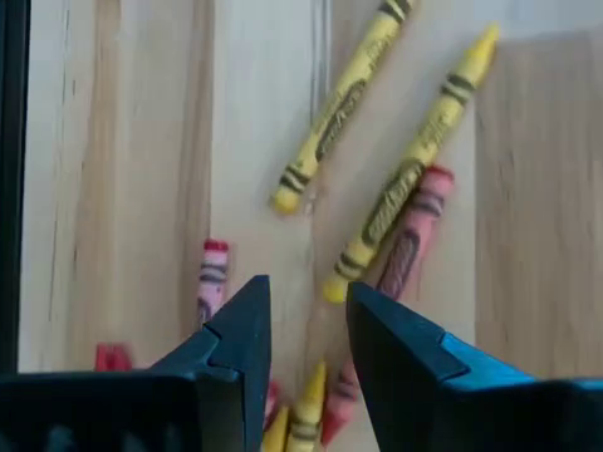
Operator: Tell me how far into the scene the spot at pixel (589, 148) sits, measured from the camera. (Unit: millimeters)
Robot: 118 millimeters.
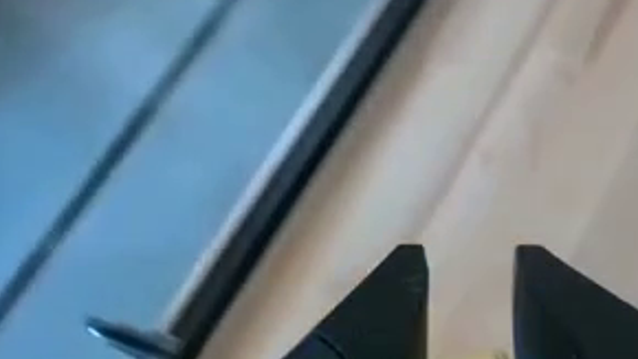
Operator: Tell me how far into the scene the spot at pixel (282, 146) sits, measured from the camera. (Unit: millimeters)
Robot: 510 millimeters.
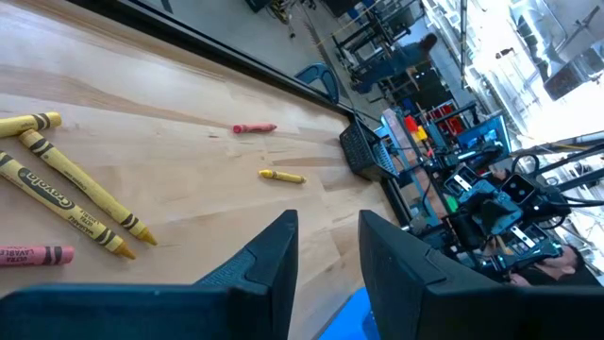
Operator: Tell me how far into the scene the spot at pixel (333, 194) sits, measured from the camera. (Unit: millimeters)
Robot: 486 millimeters.
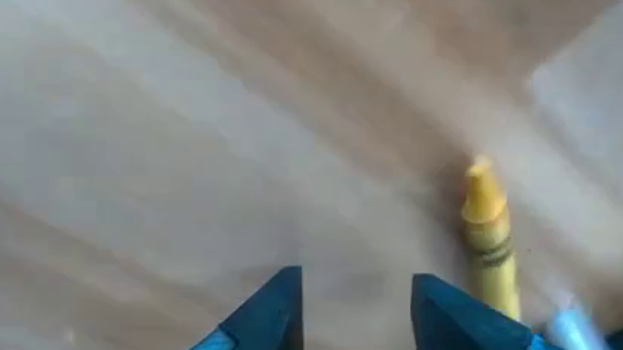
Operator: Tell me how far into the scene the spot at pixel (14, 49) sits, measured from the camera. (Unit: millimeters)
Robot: 82 millimeters.
